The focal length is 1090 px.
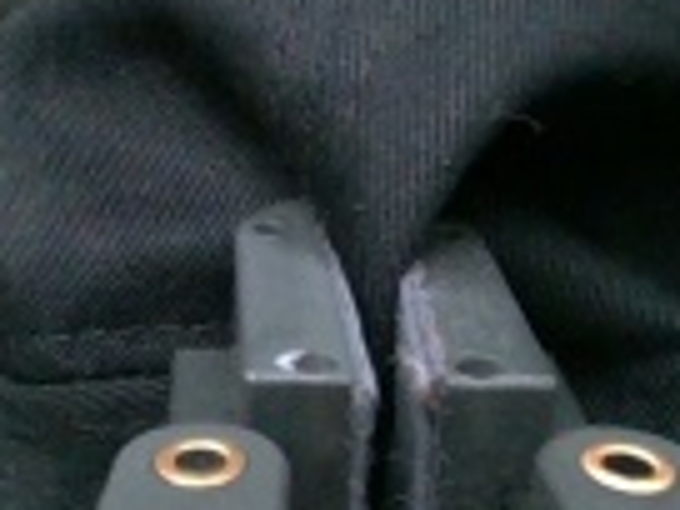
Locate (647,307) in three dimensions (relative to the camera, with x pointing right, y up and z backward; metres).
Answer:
(0.029, -0.005, -0.106)

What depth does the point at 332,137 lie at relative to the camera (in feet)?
0.317

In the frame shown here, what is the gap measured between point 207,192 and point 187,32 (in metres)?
0.016

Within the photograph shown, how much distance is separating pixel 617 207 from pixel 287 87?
0.036 metres

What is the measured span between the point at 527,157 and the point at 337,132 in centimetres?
2.5

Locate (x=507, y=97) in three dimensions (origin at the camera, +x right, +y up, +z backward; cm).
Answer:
(1.4, 1.4, -9.4)

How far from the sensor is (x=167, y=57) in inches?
4.32

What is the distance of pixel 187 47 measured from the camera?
0.349 ft

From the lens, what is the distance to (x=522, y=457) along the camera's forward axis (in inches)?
3.08

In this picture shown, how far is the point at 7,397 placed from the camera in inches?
4.33

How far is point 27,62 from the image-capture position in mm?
116

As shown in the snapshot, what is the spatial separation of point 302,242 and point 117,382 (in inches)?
0.96

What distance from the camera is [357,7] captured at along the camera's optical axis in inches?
3.85

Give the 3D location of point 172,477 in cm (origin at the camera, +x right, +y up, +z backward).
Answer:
(-1.1, -1.4, -7.0)

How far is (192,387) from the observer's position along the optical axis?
0.287ft

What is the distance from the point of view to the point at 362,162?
0.095m

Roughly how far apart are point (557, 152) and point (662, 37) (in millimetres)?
17

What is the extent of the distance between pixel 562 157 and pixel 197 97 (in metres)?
0.037
